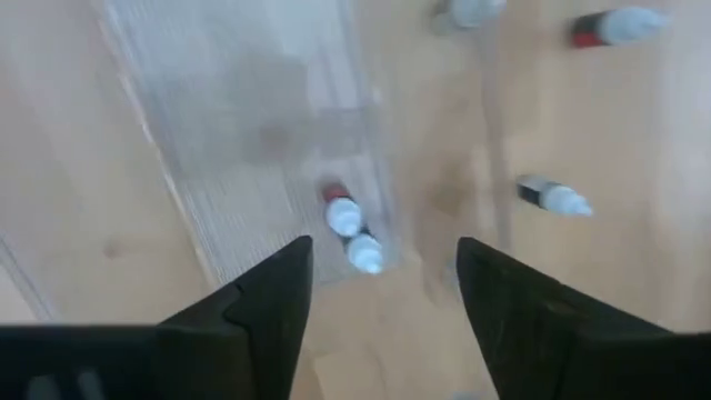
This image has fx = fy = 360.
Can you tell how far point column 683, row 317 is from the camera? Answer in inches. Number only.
12.6
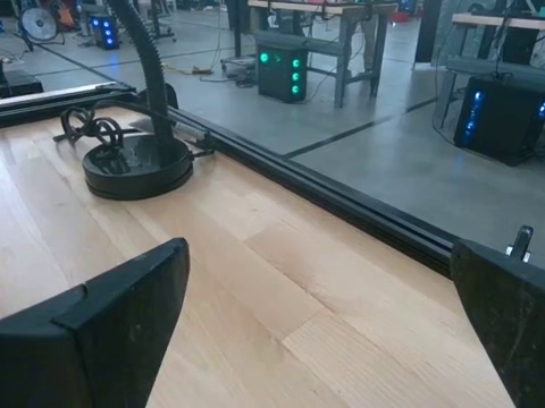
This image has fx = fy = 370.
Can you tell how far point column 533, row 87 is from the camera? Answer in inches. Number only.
81.2
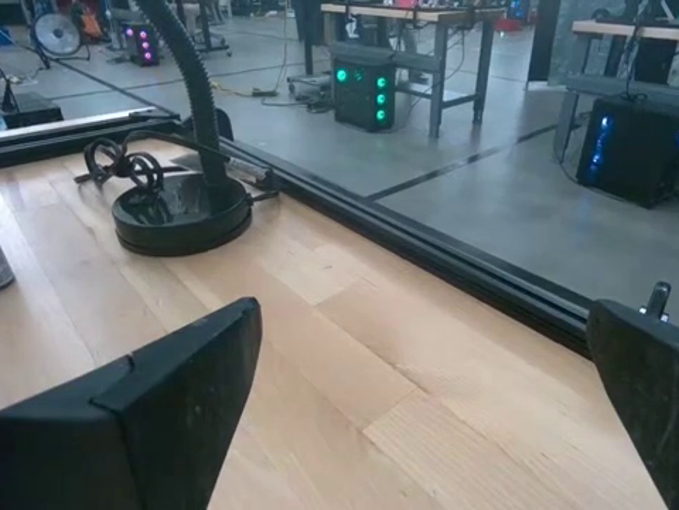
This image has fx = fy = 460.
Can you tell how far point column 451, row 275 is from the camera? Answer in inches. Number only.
15.1
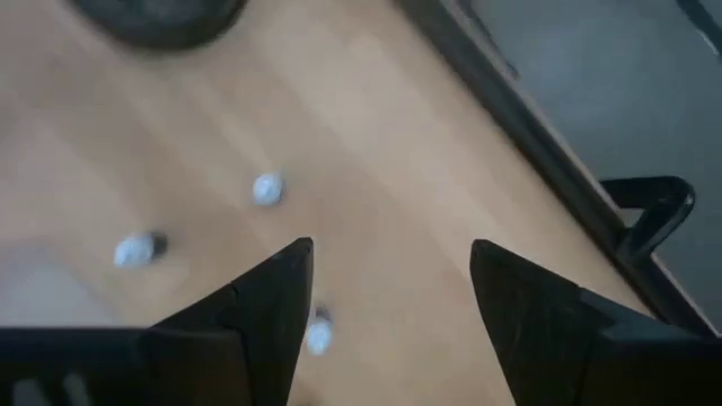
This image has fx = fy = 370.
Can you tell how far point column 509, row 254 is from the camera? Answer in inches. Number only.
3.6
